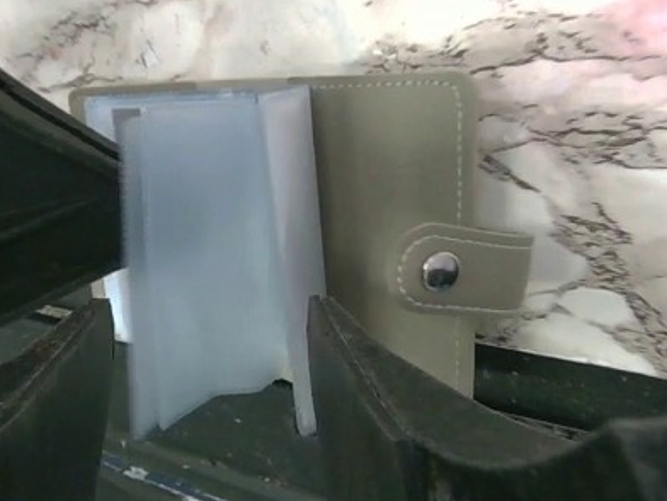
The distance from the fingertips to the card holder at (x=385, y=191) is 7 cm.
